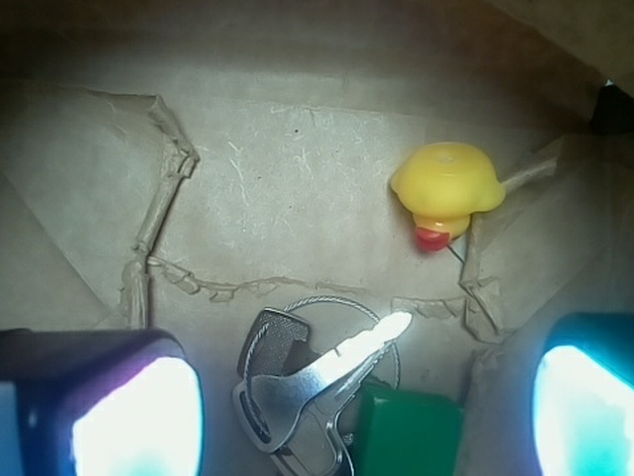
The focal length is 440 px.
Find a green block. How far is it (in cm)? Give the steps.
Location: (404, 451)
Edges: (353, 449), (453, 466)
Apparent size = sqrt((453 - 353)^2 + (466 - 449)^2) = 101 px
True size: about 3.1 cm
Distance = focal length * true size / apparent size = 440 * 3.1 / 101 = 13.5 cm
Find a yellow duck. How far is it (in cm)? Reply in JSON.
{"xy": [447, 180], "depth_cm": 13.1}
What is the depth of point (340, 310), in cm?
14.3
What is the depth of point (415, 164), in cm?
13.9
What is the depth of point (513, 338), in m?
0.146
